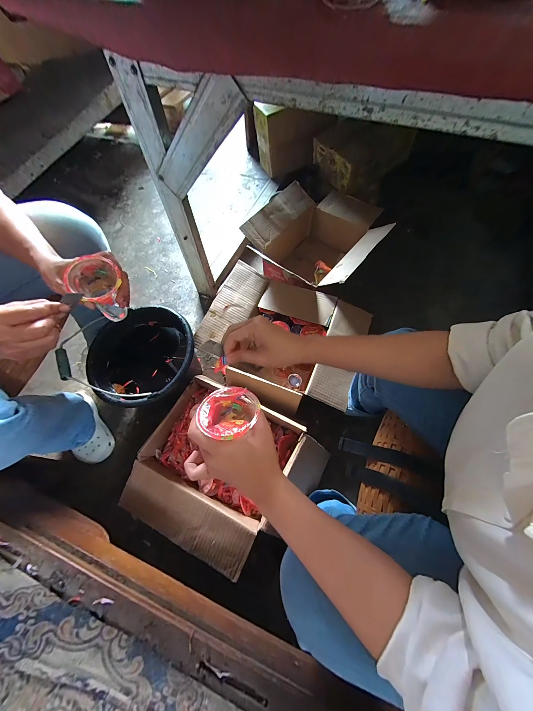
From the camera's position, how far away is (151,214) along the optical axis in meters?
1.20

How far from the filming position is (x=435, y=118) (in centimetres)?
33.2

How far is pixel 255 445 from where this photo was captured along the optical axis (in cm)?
27.7

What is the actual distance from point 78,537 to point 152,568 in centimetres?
14.8

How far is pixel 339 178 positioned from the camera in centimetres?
104.0

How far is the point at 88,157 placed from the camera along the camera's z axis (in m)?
1.39

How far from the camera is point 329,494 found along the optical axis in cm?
60.1

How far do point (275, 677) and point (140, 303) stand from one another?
104.1 cm

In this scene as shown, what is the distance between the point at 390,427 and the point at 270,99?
589 mm

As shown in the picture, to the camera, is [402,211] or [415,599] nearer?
[415,599]

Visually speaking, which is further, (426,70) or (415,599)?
(426,70)

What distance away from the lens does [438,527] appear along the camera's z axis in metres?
0.30

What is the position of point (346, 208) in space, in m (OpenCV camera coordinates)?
(0.308, -0.568, 0.948)

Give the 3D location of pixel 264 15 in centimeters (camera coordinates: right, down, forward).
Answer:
(-0.3, -46.6, 33.6)

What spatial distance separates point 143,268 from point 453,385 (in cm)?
114.9

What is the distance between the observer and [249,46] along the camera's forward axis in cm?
38.9

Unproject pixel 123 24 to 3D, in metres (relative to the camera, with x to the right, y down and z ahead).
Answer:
(-0.218, -0.504, 0.374)

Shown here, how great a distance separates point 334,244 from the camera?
1.03 meters

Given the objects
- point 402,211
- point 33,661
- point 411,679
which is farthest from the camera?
point 402,211

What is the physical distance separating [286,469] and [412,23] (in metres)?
0.72

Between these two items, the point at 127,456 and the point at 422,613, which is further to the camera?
the point at 127,456

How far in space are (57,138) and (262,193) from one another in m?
0.91

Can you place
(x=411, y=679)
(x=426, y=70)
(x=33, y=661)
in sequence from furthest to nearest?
(x=33, y=661), (x=426, y=70), (x=411, y=679)
